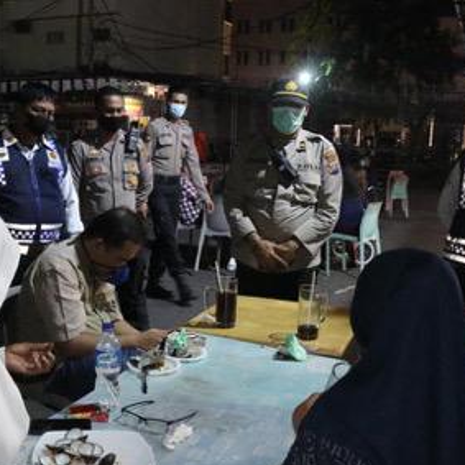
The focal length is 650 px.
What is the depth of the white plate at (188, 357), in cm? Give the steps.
Endpoints: (172, 358), (206, 348)
True span ~ 14.7 cm
Span in pixels = sqrt((206 - 172)**2 + (358 - 348)**2) = 35 px
Distance = focal length * true span / span in pixels = 650 * 14.7 / 35 = 273.0 cm
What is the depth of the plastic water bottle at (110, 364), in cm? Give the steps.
Endpoints: (110, 321), (110, 419)
True span ~ 35.8 cm
Span in pixels = 419 - 321 = 98 px
Distance = focal length * true span / span in pixels = 650 * 35.8 / 98 = 237.4 cm
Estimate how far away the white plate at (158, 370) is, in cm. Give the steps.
Endpoints: (126, 366), (182, 364)
True span ~ 21.6 cm
Span in pixels = sqrt((182 - 126)**2 + (366 - 364)**2) = 56 px
Distance = focal length * true span / span in pixels = 650 * 21.6 / 56 = 250.7 cm
